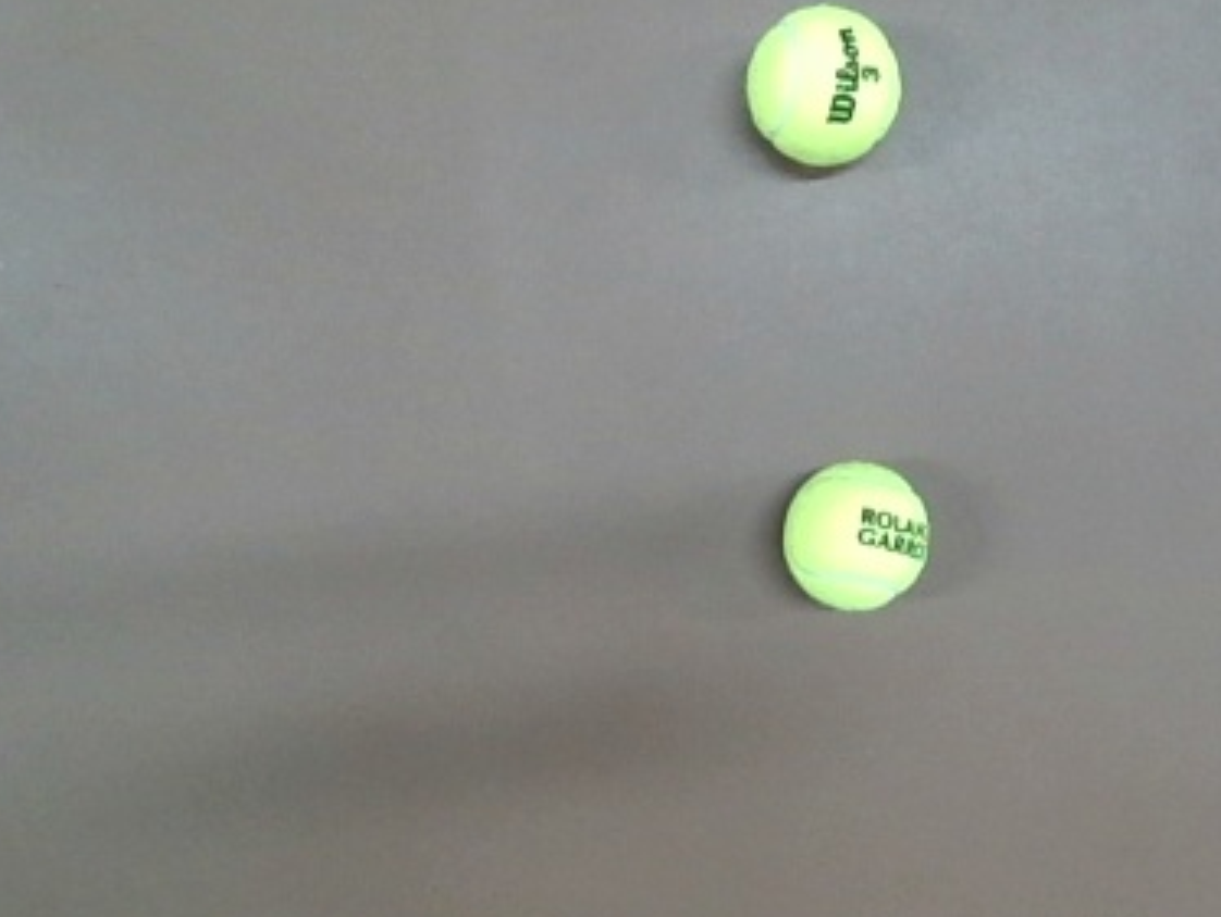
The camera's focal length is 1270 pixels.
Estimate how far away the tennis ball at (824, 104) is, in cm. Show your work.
Real size: about 6.7 cm
Endpoints: (824, 4), (824, 164)
Size in pixels = 164 - 4 = 160 px
Distance from the camera = focal length * real size / size in pixels = 1270 * 6.7 / 160 = 53.2 cm
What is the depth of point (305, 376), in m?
0.608
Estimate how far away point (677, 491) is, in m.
0.620
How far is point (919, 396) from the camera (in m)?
0.615
